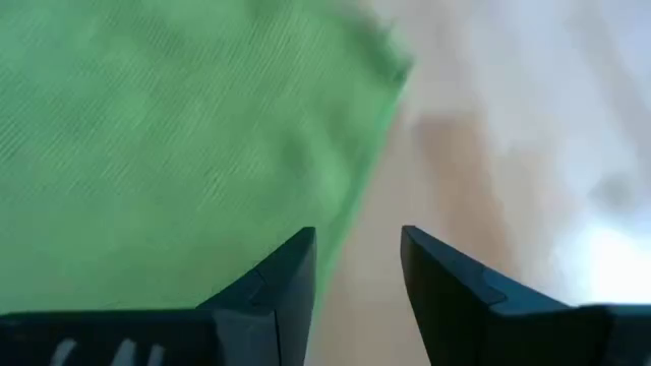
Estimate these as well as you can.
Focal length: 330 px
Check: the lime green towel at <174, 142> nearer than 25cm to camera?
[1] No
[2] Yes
2
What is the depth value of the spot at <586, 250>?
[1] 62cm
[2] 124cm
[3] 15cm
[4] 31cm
3
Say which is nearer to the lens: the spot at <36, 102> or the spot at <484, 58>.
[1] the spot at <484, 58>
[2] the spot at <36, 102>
2
